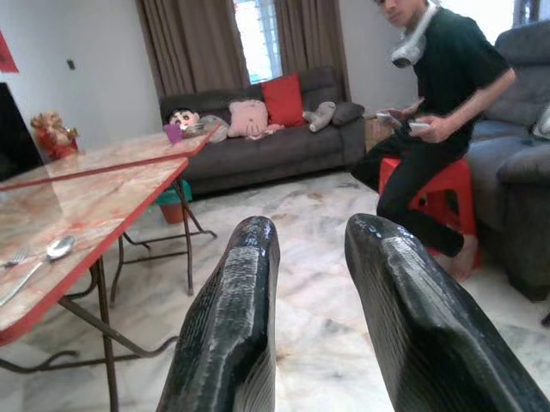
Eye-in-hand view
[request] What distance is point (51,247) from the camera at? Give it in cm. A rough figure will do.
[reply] ~56 cm
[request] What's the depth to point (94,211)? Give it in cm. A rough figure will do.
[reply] ~76 cm
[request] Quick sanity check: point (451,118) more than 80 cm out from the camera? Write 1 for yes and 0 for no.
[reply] 1
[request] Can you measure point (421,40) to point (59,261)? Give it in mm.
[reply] ~1261 mm
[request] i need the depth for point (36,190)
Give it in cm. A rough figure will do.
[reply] ~108 cm
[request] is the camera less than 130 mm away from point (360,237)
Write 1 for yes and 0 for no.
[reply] 1
